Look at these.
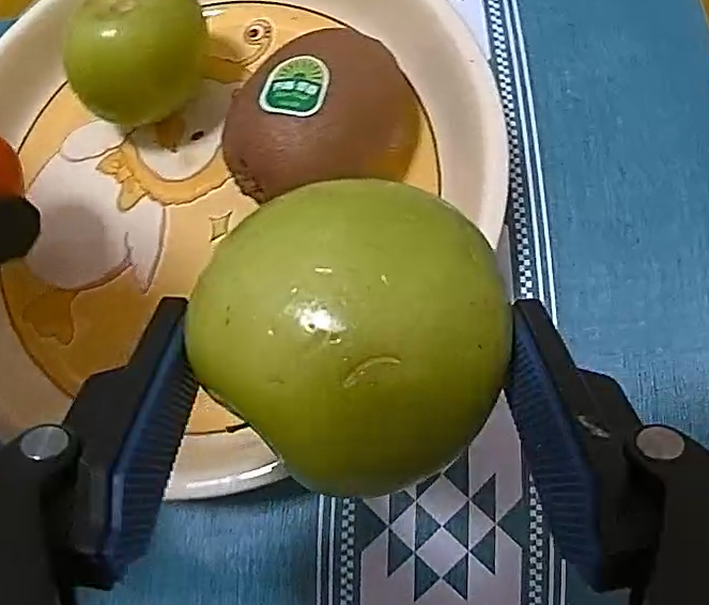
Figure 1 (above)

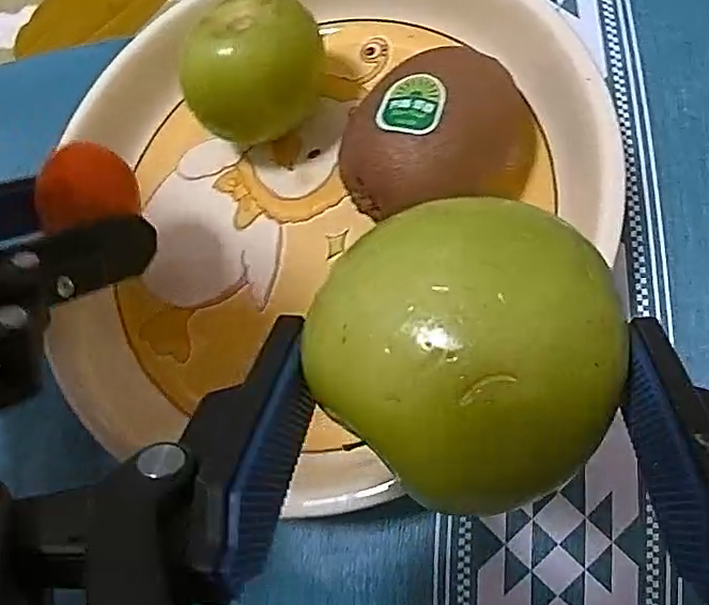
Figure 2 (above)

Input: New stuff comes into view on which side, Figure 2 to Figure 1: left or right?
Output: right
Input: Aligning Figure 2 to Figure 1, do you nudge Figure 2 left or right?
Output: left
